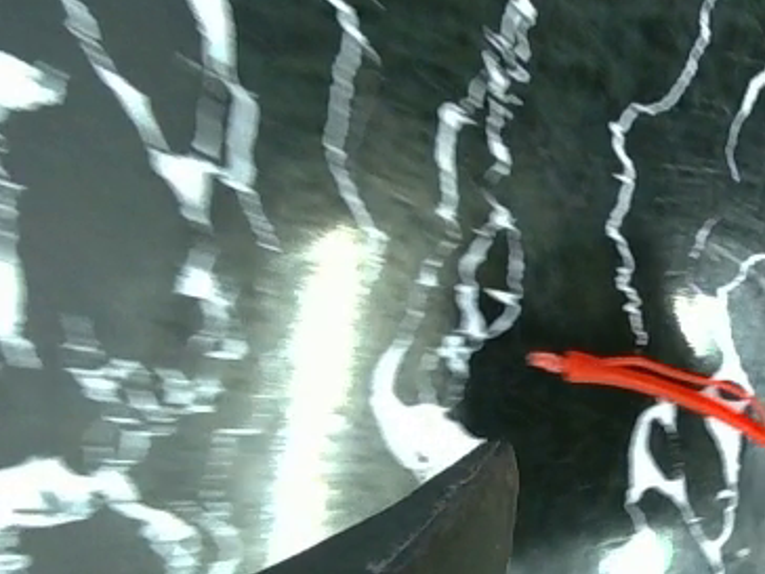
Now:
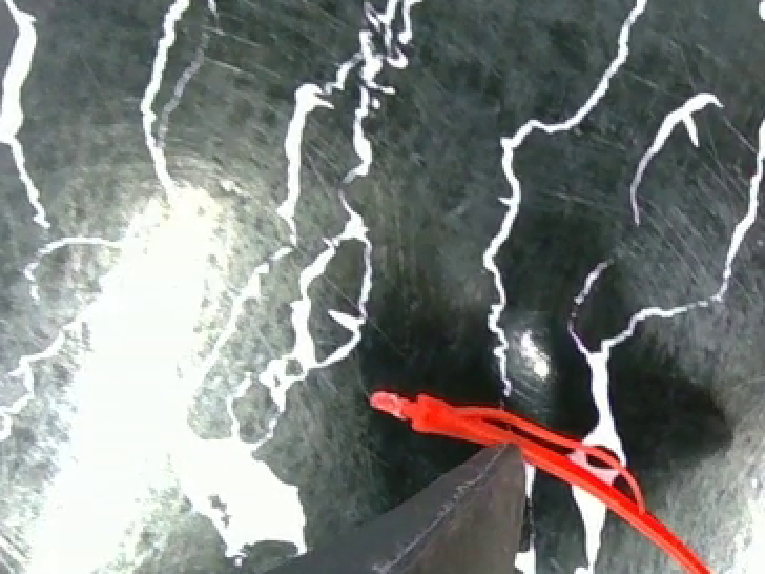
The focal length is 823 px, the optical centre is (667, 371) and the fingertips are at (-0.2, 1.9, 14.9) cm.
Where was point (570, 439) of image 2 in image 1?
[701, 376]
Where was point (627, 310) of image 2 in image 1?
[738, 258]
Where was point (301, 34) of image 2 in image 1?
[441, 66]
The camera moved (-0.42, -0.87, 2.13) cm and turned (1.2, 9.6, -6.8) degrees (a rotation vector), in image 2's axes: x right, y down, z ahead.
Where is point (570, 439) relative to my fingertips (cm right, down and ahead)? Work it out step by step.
In image 1: (701, 376)
Lens distortion: small
Corrected for the turn = (701, 376) rotated by (-1.2, -9.6, 6.8) degrees = (561, 389)
Shift in y = 389 - 439 = -50 px
Pixels from centre = 389 - 371 = 18 px
Depth = (focal length × move down - pixels from centre × move ahead) / shift = (823 × (-0.87) - 18 × 2.13) / (-50) = (-716.01 - 38.34) / (-50) = -754.35 / (-50) = 15.1 cm
Right of the camera = (x - centre x) × depth / focal length = (570 - 667) × 15.1 / 823 = -1.8 cm
Down from the camera = (y - centre y) × depth / focal length = (439 - 371) × 15.1 / 823 = 1.2 cm
Offset = (right, down, depth) - fingertips = (-1.8, 1.2, 15.1) - (-0.2, 1.9, 14.9) = (-1.6, -0.7, 0.2) cm
If I closed now, would that point be between the fingertips? maybe
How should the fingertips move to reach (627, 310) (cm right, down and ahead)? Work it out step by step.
In image 1: (738, 258)
Lens distortion: small
Corrected for the turn = (738, 258) rotated by (-1.2, -9.6, 6.8) degrees = (612, 277)
Shift in y = 277 - 310 = -33 px
Pixels from centre = 277 - 371 = -94 px
Depth = (focal length × move down - pixels from centre × move ahead) / shift = (823 × (-0.87) - (-94) × 2.13) / (-33) = (-716.01 - (-200.22)) / (-33) = -515.79 / (-33) = 15.6 cm
Right of the camera = (x - centre x) × depth / focal length = (627 - 667) × 15.6 / 823 = -0.8 cm
Down from the camera = (y - centre y) × depth / focal length = (310 - 371) × 15.6 / 823 = -1.2 cm
Offset = (right, down, depth) - fingertips = (-0.8, -1.2, 15.6) - (-0.2, 1.9, 14.9) = (-0.6, -3.1, 0.7) cm
If I closed now, would that point be between the fingertips? no
